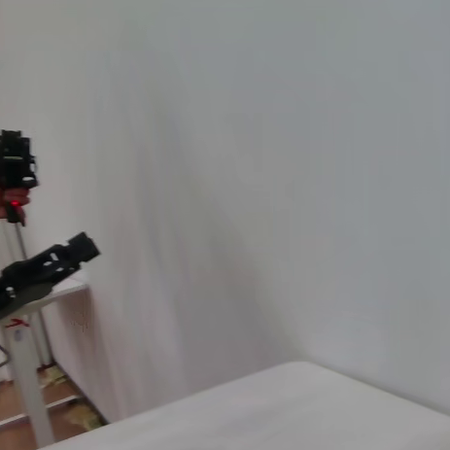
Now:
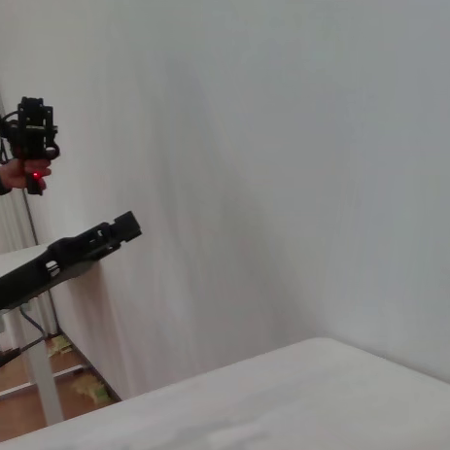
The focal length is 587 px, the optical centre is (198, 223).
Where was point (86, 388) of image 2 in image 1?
[80, 419]
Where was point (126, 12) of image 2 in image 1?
[108, 46]
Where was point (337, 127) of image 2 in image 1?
[305, 155]
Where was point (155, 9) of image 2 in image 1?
[134, 44]
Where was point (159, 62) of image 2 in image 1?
[140, 94]
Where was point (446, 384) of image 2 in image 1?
[417, 403]
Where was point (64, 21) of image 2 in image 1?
[51, 56]
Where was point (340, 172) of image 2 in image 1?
[310, 198]
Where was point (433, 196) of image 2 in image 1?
[395, 220]
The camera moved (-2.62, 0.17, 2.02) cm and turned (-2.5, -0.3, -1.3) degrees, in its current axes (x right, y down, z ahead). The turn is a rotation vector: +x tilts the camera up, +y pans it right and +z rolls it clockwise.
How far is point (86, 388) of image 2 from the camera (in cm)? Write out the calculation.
Same point in image 1: (80, 419)
Lens distortion: small
Corrected for the turn = (80, 419) rotated by (2.5, 0.3, 1.3) degrees = (81, 388)
Disparity in x = 81 − 86 = -5 px, too small to triangulate
Depth ≈ 243.3 cm
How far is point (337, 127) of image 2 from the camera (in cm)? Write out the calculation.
Same point in image 1: (305, 155)
Lens distortion: small
Corrected for the turn = (305, 155) rotated by (2.5, 0.3, 1.3) degrees = (311, 131)
Disparity in x = 311 − 337 = -26 px
Pixels from centre = 311 − 198 = 113 px
Depth = (focal length × move right − pixels from centre × move ahead) ÷ disparity = (587 × (-2.62) − 113 × 2.02) ÷ (-26) = (-1537.94 − 228.26) ÷ (-26) = -1766.2 ÷ (-26) = 67.9 cm
